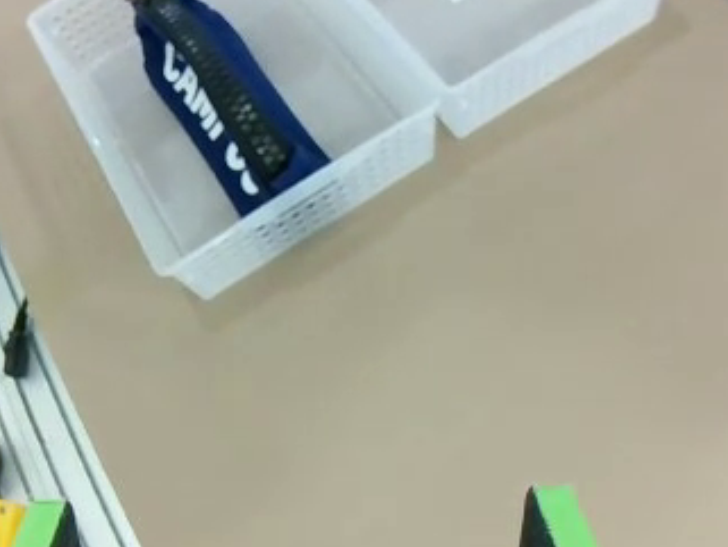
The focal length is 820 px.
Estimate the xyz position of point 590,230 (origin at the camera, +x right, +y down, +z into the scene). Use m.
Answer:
(0.153, -0.029, 0.541)

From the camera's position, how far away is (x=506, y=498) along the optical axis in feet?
1.572

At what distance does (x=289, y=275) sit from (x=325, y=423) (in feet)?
0.353

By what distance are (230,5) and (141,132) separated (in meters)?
0.139

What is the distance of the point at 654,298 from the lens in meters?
0.513

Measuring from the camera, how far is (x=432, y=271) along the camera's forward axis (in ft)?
1.797

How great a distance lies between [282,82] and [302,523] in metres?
0.334

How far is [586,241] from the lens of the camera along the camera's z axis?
53.7 cm

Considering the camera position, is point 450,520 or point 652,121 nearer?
point 450,520

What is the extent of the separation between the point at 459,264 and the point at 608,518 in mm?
191

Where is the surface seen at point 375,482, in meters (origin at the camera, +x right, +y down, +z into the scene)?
(0.008, 0.128, 0.496)

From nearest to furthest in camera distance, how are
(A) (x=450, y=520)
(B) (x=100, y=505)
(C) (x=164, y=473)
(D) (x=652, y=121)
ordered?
1. (A) (x=450, y=520)
2. (C) (x=164, y=473)
3. (D) (x=652, y=121)
4. (B) (x=100, y=505)

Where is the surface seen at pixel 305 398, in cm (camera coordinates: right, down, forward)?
(-3.7, 8.0, 52.5)

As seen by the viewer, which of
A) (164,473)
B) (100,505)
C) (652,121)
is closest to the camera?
(164,473)

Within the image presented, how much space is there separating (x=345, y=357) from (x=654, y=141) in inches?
10.43

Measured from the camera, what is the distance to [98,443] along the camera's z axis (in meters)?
0.535

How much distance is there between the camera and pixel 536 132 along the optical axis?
22.74 inches

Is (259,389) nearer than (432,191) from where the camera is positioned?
Yes

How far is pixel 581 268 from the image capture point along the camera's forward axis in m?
0.530

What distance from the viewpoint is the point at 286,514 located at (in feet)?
1.628

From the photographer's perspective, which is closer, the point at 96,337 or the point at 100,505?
the point at 96,337

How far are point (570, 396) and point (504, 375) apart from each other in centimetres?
4.3

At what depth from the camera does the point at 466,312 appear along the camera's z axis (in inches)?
20.94
